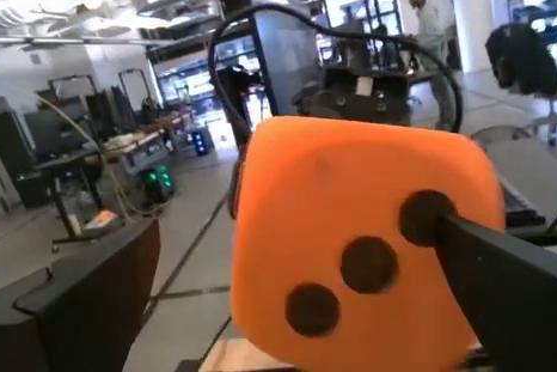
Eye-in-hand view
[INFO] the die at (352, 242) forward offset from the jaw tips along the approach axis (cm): 1
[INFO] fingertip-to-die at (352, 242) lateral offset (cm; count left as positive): -2
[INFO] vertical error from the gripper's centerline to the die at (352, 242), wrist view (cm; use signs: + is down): 1
